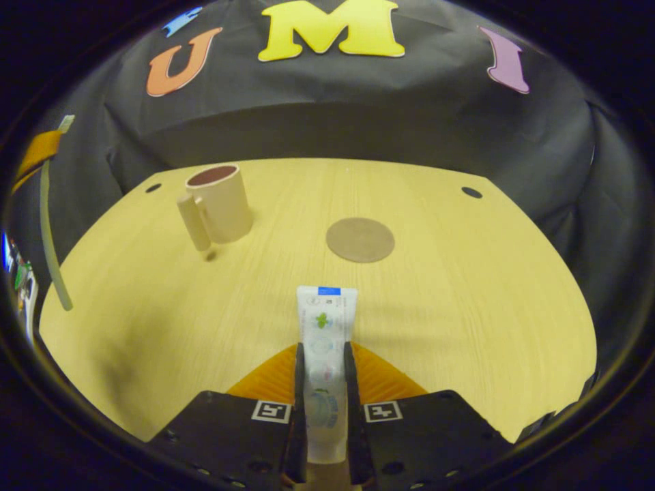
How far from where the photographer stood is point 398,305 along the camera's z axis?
20.6 cm

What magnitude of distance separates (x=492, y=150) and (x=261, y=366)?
68.5 cm

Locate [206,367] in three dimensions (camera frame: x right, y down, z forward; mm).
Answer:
(-113, 127, 149)

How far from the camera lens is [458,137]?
0.41 meters

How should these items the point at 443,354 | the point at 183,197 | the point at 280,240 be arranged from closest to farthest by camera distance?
the point at 443,354
the point at 183,197
the point at 280,240

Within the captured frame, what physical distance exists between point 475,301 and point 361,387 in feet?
0.65

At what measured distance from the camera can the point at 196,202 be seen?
0.706ft

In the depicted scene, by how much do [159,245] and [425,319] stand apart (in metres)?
0.39

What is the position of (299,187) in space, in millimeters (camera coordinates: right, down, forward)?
(-52, -125, 396)

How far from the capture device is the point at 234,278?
0.23 m

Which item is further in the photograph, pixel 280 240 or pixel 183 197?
pixel 280 240

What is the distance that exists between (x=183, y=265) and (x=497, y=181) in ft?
2.55

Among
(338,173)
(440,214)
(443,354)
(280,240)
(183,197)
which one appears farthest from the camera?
(338,173)

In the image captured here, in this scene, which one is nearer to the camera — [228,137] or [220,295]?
[220,295]

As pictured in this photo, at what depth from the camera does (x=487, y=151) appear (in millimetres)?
418

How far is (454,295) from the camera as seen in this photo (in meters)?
0.21

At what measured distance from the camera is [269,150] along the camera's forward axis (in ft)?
1.67

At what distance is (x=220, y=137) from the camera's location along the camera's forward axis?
0.47 metres

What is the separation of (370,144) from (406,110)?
0.14 meters

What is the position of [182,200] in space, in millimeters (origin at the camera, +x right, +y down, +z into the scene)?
(-153, -55, 190)

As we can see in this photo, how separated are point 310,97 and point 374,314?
1.677ft

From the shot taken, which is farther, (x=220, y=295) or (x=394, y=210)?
(x=394, y=210)

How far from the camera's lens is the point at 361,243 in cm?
27.7
